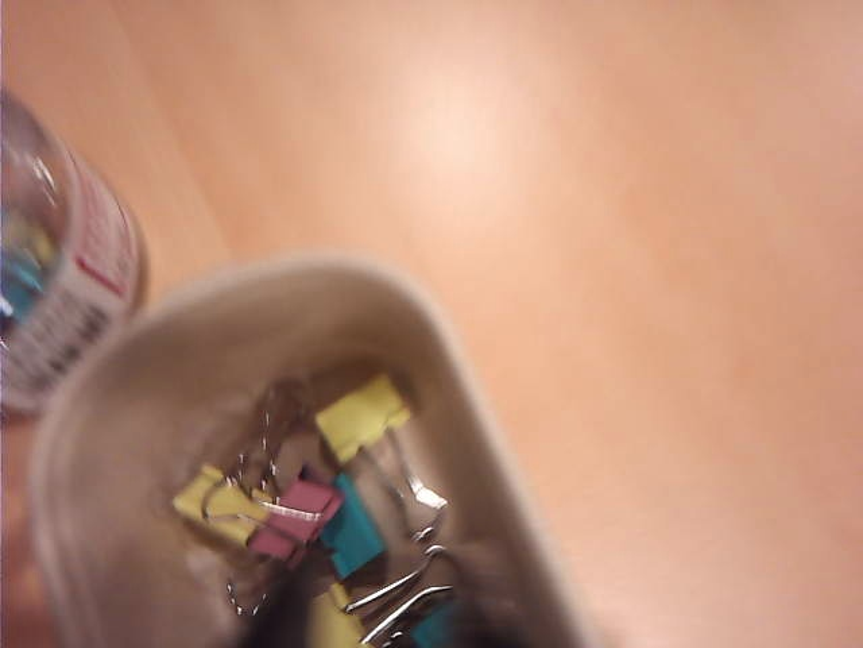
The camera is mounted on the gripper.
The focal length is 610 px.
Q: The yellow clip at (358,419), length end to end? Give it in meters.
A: 0.025
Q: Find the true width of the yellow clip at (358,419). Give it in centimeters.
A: 1.7
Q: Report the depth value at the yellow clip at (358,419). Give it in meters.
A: 0.189
